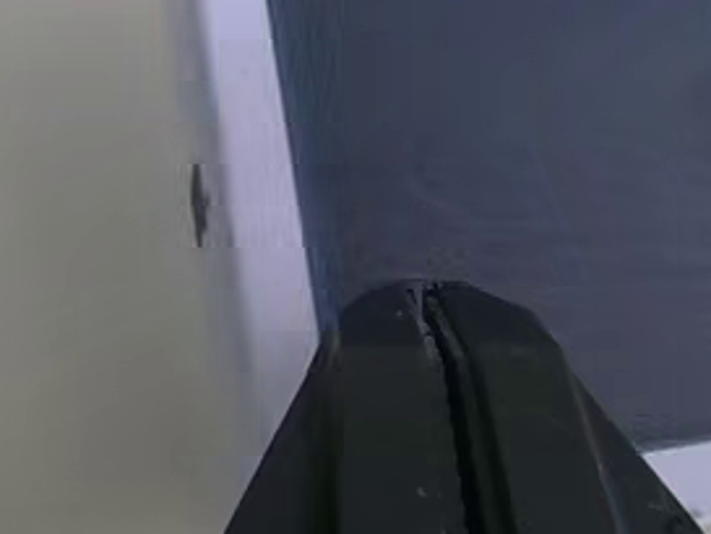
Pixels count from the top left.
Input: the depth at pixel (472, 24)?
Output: 4.5 inches.
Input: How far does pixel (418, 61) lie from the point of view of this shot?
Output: 4.4 inches.
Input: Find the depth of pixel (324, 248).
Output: 4.1 inches.
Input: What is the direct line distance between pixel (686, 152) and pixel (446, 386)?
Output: 2.2 inches.
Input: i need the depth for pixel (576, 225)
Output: 4.4 inches.
